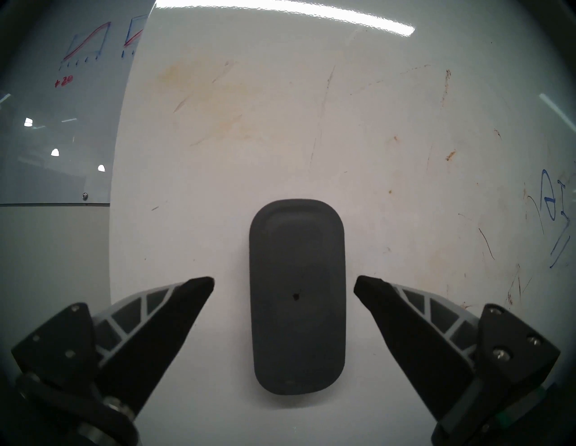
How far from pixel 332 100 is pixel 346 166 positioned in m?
0.054

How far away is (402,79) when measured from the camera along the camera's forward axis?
17.4 centimetres

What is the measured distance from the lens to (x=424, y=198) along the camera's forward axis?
0.174 metres

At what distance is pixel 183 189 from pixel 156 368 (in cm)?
11.6

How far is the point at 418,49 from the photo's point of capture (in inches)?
6.96

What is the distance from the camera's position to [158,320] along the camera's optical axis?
0.229ft

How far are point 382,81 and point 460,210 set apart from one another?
0.132 m

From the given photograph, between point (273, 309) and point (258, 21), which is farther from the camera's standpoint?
point (258, 21)

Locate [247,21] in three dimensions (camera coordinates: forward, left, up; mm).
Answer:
(160, 35, 175)

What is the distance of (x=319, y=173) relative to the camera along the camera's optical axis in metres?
0.164

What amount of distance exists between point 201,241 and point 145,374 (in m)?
0.099

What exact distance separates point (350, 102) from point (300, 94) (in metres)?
0.041

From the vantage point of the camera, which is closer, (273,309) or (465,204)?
(273,309)

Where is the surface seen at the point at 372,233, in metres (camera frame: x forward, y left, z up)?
(0.169, -0.067, -0.007)

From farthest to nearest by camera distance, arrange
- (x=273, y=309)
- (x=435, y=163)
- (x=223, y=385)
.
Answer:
(x=435, y=163)
(x=223, y=385)
(x=273, y=309)

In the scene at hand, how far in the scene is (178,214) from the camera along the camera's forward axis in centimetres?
15.0

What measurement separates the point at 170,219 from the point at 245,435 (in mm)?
190

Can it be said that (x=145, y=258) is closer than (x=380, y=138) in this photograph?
Yes

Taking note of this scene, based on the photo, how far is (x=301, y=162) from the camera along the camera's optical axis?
0.162 meters

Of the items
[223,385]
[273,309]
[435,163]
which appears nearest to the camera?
[273,309]

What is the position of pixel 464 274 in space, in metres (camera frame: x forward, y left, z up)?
(0.176, -0.159, -0.045)

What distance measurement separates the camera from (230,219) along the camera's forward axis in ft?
0.507

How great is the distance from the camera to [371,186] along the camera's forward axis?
16.9cm
